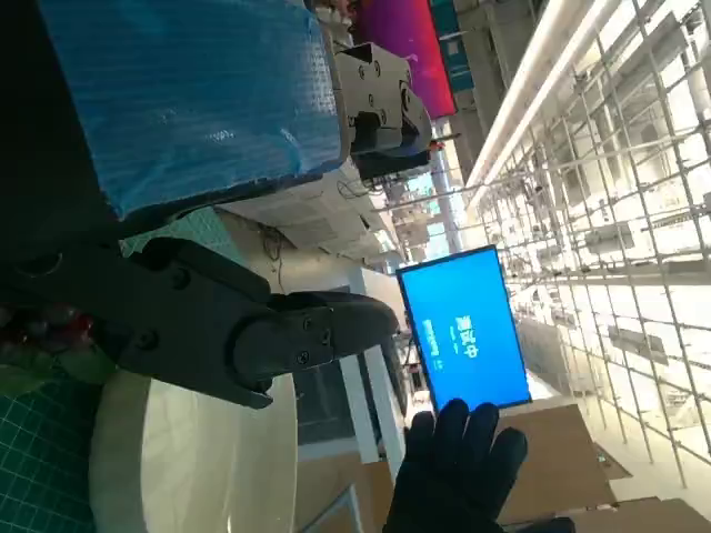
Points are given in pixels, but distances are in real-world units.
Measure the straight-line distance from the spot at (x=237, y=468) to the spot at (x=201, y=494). approx. 7.0 cm
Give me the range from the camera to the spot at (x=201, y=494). approx. 35.0 cm
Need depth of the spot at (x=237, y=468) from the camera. approx. 41.8 cm
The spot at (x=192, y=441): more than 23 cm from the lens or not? yes
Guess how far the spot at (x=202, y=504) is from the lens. approx. 34.8 cm
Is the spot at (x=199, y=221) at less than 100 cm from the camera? yes
